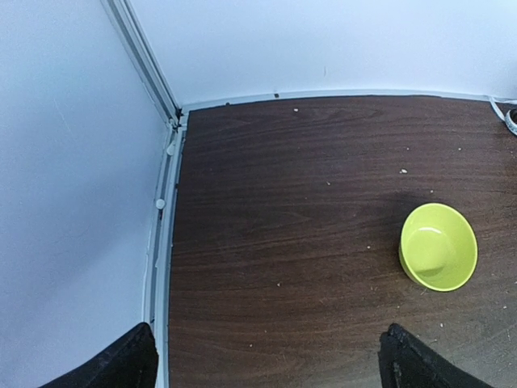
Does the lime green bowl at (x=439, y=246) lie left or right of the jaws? Right
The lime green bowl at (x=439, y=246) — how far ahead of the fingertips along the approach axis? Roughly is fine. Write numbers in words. Twenty centimetres
